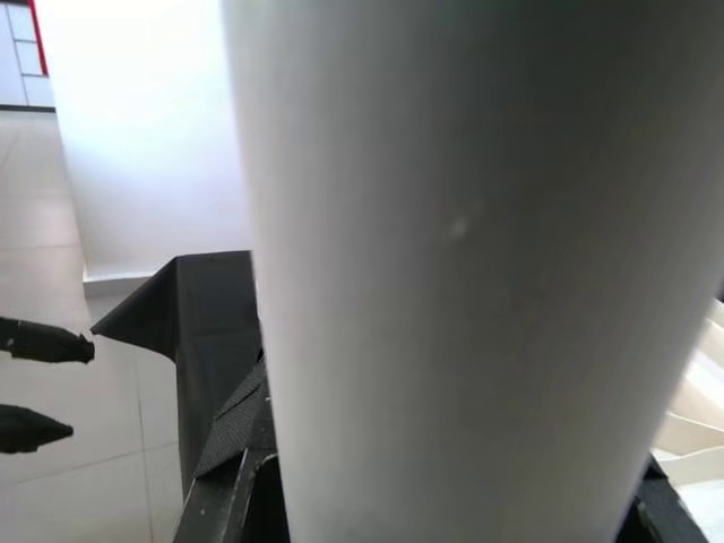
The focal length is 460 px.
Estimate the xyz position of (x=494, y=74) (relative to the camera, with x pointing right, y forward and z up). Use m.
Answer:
(0.011, 0.039, 0.017)

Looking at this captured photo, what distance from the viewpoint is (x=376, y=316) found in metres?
0.050

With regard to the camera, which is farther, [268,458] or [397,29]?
[268,458]

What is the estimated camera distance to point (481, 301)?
0.154 ft

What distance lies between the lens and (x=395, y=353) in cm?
5.1

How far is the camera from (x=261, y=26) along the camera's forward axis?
4.5cm

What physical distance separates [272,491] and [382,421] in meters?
0.022

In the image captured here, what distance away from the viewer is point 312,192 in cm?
4.8

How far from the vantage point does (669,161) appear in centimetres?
4.3

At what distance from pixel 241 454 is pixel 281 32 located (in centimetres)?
5.5

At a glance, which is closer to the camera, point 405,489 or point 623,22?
point 623,22

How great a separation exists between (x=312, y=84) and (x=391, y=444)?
4.2 cm

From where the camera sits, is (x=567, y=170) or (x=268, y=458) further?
(x=268, y=458)

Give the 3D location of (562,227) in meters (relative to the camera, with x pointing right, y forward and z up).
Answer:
(0.019, 0.044, 0.004)

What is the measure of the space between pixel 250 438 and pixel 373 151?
0.151 ft

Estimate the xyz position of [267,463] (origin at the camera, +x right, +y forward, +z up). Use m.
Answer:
(-0.014, 0.064, -0.027)

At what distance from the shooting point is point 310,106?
0.044 m

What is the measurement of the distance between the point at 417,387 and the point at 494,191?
2.3cm

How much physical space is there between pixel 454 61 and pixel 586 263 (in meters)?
0.023

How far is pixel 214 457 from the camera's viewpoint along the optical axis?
0.066 m

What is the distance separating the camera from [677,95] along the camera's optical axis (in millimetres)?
41
